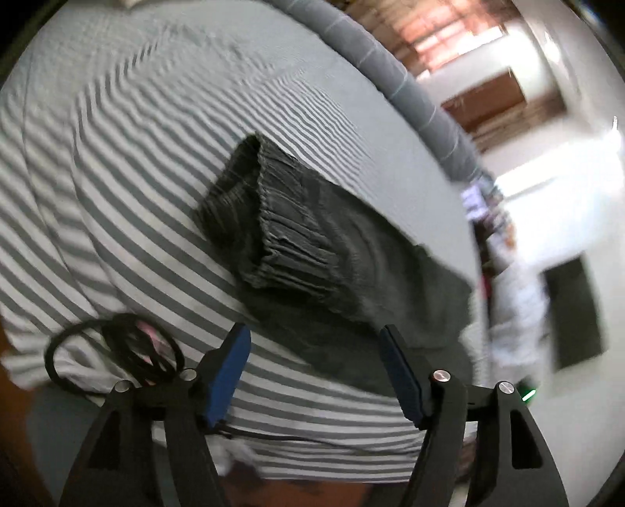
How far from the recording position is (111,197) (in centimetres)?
13.1

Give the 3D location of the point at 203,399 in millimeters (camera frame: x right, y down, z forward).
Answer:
(-34, 42, 61)

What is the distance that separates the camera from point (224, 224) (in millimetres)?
177

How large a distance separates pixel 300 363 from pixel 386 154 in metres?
0.493

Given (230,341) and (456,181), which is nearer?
(230,341)

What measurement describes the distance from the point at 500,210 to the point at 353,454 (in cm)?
246.0

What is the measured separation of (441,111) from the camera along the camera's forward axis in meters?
0.839

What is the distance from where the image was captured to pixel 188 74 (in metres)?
0.198

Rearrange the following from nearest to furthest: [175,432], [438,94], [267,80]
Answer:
[175,432] < [267,80] < [438,94]

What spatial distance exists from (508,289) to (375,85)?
1570 mm

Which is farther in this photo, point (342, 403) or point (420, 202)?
point (420, 202)

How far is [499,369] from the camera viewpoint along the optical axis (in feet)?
3.637

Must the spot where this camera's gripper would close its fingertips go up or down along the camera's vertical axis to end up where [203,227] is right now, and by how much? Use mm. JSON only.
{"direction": "up", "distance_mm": 64}

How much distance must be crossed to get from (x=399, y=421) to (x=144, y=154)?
0.428 metres

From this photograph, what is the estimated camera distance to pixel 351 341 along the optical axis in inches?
9.70

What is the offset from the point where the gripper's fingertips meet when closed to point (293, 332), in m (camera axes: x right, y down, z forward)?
(-0.016, 0.025, 0.078)

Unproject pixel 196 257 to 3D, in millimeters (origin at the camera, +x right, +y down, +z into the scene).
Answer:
(-89, -5, 172)

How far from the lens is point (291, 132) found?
0.948ft

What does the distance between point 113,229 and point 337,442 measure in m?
0.279

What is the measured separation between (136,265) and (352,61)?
1013mm

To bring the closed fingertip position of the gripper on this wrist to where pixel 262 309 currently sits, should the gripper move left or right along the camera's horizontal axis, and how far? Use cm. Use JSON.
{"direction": "left", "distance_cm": 4.1}

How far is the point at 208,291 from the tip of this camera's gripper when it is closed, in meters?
0.090

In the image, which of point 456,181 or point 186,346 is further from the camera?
point 456,181

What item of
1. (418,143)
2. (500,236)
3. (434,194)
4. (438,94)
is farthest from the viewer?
(438,94)

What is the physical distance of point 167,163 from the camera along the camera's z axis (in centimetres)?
16.8

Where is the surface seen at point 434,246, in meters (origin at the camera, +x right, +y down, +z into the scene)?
(0.290, -0.042, 0.523)

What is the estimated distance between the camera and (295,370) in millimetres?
203
